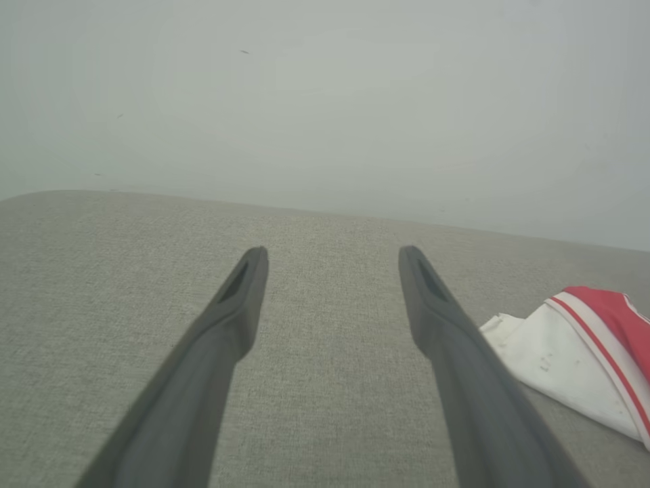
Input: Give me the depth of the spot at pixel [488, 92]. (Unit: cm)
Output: The camera is 50.3 cm from the spot at pixel [488, 92].
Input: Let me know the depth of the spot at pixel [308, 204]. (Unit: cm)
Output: The camera is 61.6 cm from the spot at pixel [308, 204].
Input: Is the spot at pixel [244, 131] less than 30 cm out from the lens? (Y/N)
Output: N
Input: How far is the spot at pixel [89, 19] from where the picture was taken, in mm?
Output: Maybe 464 mm.
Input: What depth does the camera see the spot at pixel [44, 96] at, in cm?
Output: Maybe 52.4 cm.
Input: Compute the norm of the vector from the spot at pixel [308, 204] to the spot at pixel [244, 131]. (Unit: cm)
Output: About 16.6 cm.
